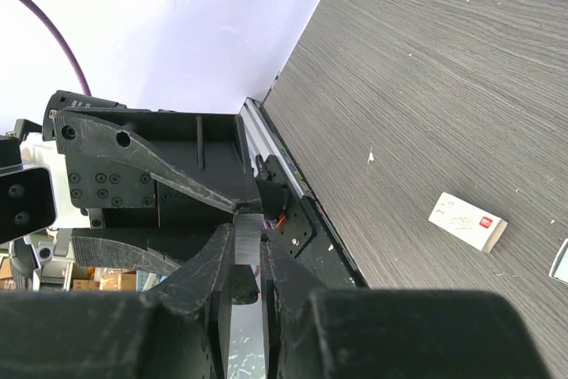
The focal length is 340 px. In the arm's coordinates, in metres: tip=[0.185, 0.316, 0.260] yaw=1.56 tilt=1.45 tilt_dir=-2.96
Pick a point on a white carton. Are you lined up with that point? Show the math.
White carton: pixel (477, 227)
Going straight down, the gripper lands at: (517, 286)
Offset right in the image ~ -0.008 m
Offset up in the image ~ 0.049 m
Image right, in the arm's axes = (cos(yaw), sin(yaw)) = (cos(1.56), sin(1.56)) = (0.011, 1.000)
Image up, in the arm's axes = (-sin(yaw), cos(yaw)) = (-1.000, 0.011)
Move = offset right * image right + offset up * image up = -0.008 * (0.011, 1.000) + 0.049 * (-1.000, 0.011) = (-0.049, -0.007) m
Target = tip + move = (0.185, 0.316) + (-0.049, -0.007) = (0.136, 0.309) m
Distance to move = sqrt((-0.049)**2 + (-0.007)**2) = 0.049 m
Lined up (within 0.02 m)? 0.049 >= 0.02, so no
